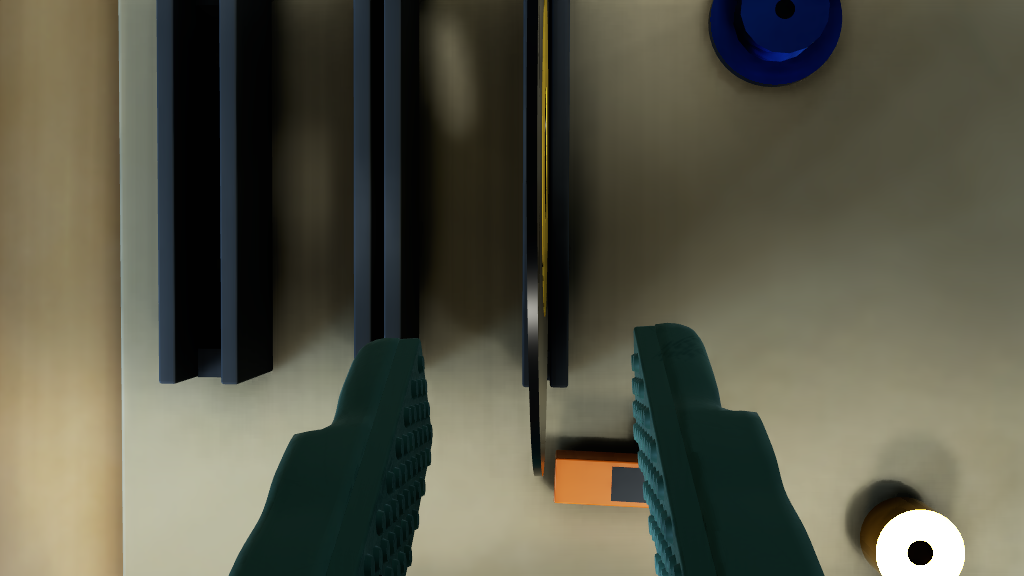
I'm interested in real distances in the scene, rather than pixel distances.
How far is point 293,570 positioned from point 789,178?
286mm

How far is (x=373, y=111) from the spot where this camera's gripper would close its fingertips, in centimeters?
18.3

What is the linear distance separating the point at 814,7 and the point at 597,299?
125 mm

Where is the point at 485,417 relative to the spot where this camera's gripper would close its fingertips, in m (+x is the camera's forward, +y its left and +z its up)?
(0.198, 0.013, -0.032)

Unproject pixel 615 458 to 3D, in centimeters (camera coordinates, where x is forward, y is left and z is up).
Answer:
(34.7, -3.7, -6.0)

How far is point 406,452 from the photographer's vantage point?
137 millimetres

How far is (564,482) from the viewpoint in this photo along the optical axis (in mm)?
344

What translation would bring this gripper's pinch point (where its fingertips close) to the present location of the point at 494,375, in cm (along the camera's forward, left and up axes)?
(19.7, 0.9, -1.6)

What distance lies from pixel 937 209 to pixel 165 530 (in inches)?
12.08

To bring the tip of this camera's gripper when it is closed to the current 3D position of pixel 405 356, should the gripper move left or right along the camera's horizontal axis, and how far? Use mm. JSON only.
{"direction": "left", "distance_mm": 20}

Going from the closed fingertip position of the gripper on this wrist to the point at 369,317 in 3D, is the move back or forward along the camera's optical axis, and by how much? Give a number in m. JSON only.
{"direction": "forward", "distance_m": 0.159}

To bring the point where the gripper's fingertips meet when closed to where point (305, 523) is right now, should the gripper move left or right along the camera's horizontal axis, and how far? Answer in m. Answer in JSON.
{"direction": "left", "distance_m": 0.027}

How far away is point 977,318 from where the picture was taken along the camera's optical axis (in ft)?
1.15

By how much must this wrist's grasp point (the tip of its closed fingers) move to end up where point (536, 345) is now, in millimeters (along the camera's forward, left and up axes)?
(35, -2, 4)

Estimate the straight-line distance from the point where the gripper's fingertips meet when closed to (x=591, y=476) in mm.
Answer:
189

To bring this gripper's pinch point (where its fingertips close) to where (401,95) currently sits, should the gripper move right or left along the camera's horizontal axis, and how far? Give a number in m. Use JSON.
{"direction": "left", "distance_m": 0.039}

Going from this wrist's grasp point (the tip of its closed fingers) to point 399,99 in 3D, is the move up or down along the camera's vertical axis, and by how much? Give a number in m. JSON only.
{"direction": "up", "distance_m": 0.077}

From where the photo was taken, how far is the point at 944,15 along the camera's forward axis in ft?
1.14

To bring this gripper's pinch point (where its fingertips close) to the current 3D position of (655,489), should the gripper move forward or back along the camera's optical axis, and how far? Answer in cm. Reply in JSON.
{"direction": "back", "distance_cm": 4.0}

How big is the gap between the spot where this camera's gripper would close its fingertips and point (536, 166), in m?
0.04
